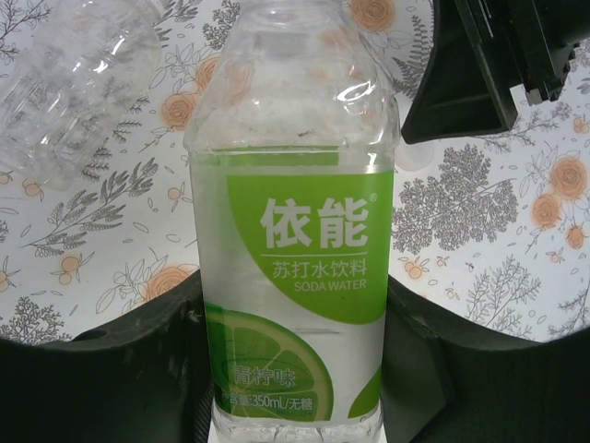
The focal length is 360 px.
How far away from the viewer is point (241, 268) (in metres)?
0.09

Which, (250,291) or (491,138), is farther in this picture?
(491,138)

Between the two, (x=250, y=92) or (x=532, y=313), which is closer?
(x=250, y=92)

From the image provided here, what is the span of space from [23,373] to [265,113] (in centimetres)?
6.5

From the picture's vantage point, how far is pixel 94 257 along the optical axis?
264 millimetres

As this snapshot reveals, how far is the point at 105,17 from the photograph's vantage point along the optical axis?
276mm

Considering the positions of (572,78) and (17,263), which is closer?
(17,263)

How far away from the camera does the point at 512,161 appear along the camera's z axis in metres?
0.33

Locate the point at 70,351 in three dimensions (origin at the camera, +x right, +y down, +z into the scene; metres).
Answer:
(-0.029, 0.017, 0.048)

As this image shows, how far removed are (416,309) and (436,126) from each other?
0.622 ft

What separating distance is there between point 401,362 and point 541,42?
182 millimetres

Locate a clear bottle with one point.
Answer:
(83, 92)

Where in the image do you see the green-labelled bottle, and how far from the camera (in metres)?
(295, 277), 0.089 metres

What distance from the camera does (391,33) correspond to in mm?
314

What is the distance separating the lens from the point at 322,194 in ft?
0.28

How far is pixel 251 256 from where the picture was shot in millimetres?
88

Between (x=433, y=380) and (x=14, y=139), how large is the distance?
31.3 cm

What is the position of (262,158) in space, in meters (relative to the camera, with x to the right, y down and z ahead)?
(-0.007, -0.015, 0.083)

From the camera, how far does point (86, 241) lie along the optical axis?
26.4 centimetres
